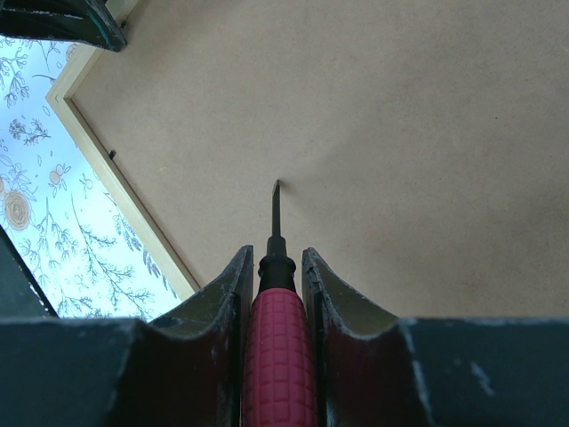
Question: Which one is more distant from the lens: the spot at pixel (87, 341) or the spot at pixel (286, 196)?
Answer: Comparing the spot at pixel (286, 196) and the spot at pixel (87, 341), the more distant object is the spot at pixel (286, 196).

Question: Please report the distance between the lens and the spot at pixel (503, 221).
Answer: The z-distance from the camera to the spot at pixel (503, 221) is 18.2 cm.

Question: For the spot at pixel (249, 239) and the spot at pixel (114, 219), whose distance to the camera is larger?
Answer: Measured from the camera, the farther of the spot at pixel (249, 239) and the spot at pixel (114, 219) is the spot at pixel (114, 219).

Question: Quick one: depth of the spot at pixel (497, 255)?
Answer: Measured from the camera, the spot at pixel (497, 255) is 18.5 cm away.

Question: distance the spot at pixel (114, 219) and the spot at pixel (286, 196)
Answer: Between the spot at pixel (114, 219) and the spot at pixel (286, 196), the distance is 15.9 cm.

